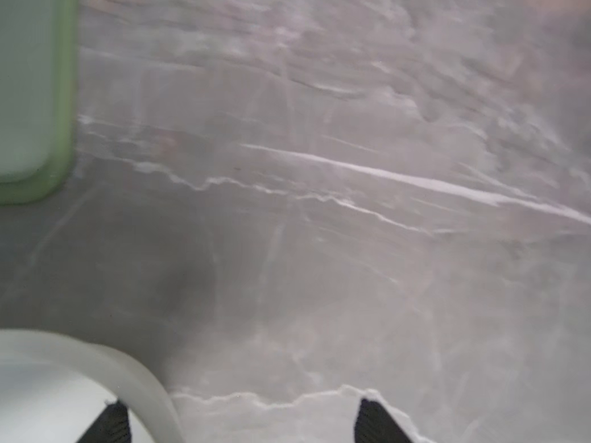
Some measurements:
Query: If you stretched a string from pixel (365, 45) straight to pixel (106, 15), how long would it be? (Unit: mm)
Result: Roughly 126 millimetres
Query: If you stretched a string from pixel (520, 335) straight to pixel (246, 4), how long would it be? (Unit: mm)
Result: Roughly 192 millimetres
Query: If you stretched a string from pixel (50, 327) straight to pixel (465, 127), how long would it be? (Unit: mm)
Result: Roughly 204 millimetres
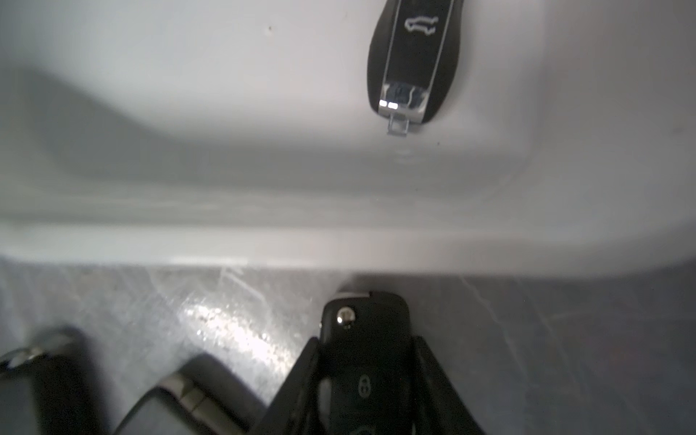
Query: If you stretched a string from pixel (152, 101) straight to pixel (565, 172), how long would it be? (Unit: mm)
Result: Roughly 172 millimetres
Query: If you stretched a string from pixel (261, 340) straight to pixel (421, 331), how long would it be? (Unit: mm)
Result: Roughly 66 millimetres
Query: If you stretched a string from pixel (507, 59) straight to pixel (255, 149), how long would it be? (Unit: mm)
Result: Roughly 109 millimetres
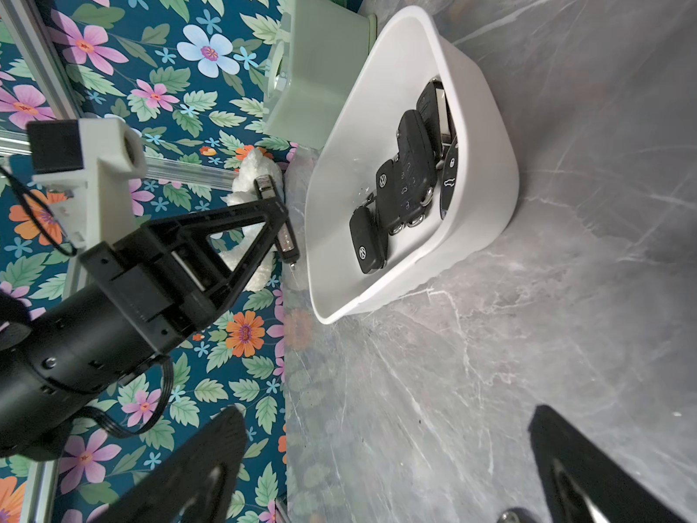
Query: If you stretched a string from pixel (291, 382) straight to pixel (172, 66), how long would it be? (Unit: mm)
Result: Roughly 587 millimetres
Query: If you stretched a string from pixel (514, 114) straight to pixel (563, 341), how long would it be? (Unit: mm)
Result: Roughly 132 millimetres
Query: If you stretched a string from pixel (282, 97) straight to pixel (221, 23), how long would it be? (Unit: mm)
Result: Roughly 227 millimetres
